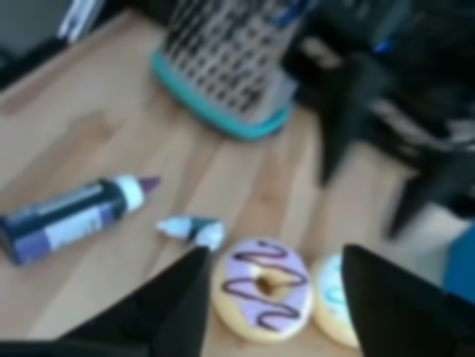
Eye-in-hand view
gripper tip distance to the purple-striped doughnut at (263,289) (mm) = 183
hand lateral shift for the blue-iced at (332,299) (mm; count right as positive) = 54
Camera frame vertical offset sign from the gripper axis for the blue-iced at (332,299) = down
